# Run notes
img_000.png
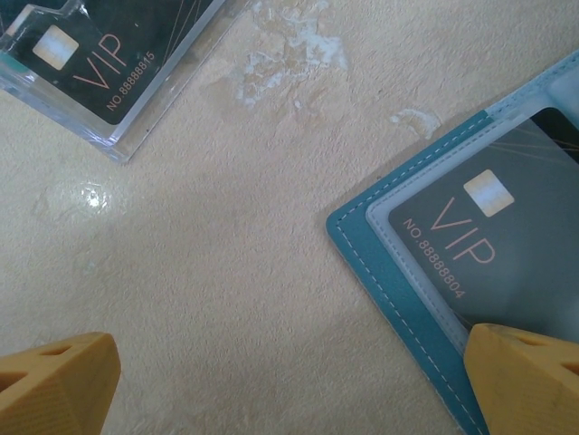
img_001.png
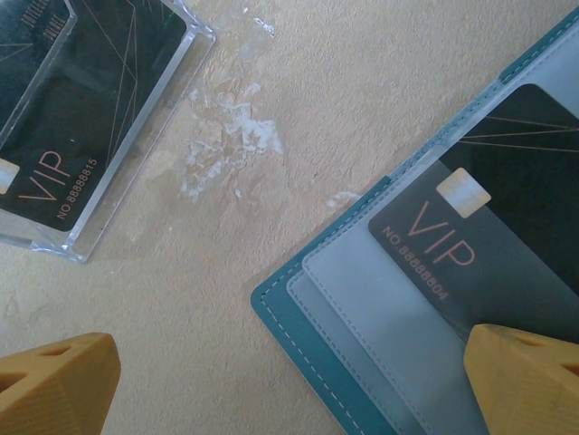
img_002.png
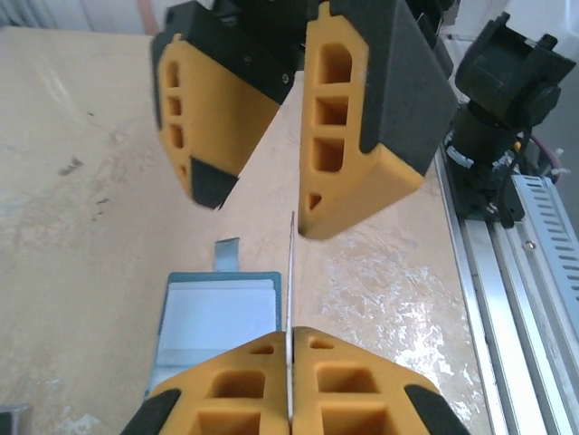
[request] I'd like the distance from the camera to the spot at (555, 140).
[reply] approx. 45.0 centimetres
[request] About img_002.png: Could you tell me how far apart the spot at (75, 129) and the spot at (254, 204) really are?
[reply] approx. 26.9 centimetres
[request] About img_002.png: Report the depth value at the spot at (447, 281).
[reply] approx. 33.3 centimetres
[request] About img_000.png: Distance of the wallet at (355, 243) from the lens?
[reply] approx. 10.6 centimetres
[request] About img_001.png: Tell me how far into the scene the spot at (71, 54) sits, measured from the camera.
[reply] approx. 11.1 centimetres
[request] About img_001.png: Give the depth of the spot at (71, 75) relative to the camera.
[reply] approx. 11.3 centimetres
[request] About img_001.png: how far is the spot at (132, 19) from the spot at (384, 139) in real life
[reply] approx. 9.5 centimetres
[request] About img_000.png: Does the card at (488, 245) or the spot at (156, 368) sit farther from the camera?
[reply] the spot at (156, 368)
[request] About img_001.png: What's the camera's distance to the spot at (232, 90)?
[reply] approx. 13.4 centimetres
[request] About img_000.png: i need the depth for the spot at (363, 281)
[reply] approx. 10.4 centimetres
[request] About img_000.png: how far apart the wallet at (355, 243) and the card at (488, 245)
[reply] approx. 3.6 centimetres
